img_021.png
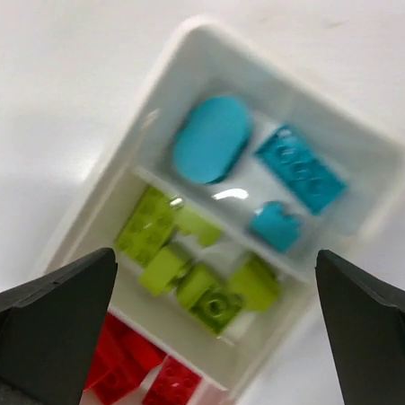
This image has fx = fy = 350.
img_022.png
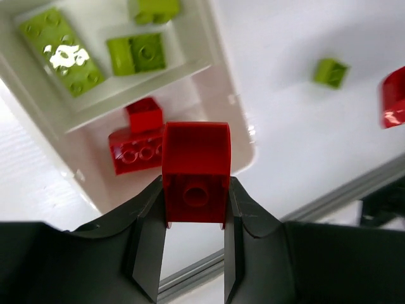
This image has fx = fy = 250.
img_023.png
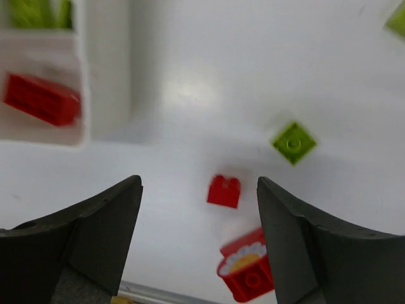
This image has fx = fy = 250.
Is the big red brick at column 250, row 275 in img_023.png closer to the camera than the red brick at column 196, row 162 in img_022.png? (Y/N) N
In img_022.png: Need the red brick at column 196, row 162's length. about 2.1 inches
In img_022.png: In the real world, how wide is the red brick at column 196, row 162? about 1.3 inches
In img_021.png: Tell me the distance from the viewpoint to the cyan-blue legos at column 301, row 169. about 9.7 inches
